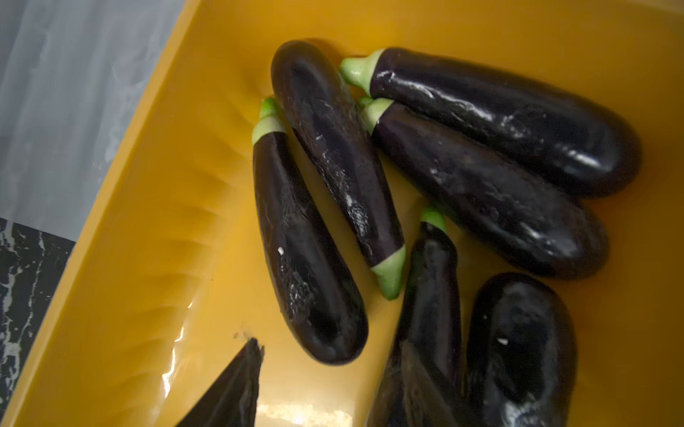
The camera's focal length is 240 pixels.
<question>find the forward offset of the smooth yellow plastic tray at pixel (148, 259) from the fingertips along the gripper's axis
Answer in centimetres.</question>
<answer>about 4.5 centimetres</answer>
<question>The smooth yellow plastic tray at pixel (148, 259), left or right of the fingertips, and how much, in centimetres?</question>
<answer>10.2 centimetres to the left</answer>
